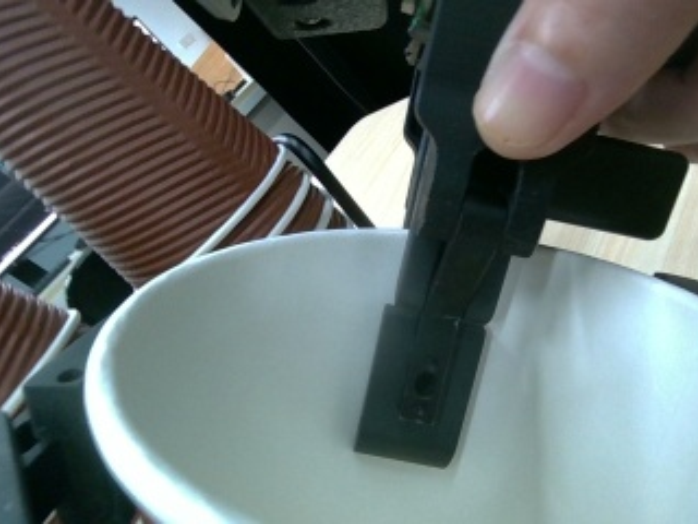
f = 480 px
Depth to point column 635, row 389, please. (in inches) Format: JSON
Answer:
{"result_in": 3.0}
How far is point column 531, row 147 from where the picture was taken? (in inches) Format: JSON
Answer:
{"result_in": 2.4}
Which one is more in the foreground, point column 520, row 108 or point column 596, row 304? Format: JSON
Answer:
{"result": "point column 520, row 108"}
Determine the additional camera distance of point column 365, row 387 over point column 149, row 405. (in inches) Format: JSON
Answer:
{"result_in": 1.2}
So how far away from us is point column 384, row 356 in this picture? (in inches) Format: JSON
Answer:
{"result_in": 3.3}
